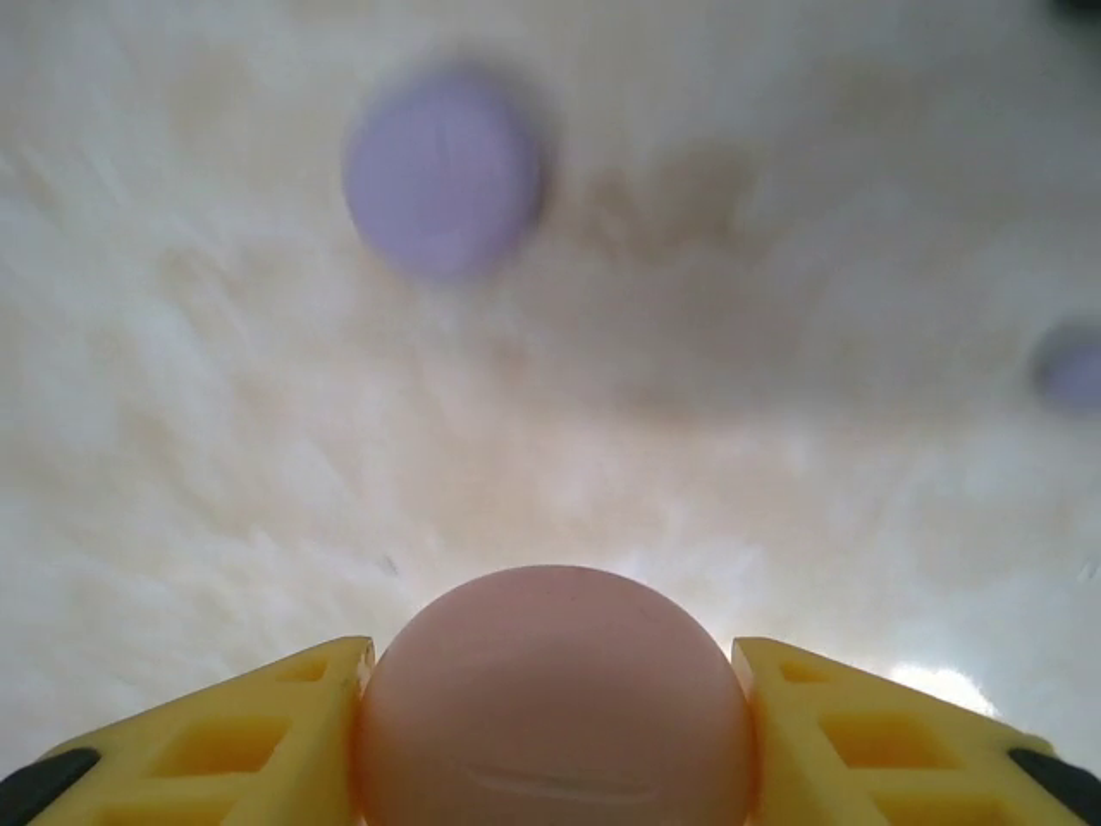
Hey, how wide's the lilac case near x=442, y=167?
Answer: Approximately 0.055 meters
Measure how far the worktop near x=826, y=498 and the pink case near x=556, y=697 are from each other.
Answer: Approximately 0.115 meters
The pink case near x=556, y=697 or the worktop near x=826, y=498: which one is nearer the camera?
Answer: The pink case
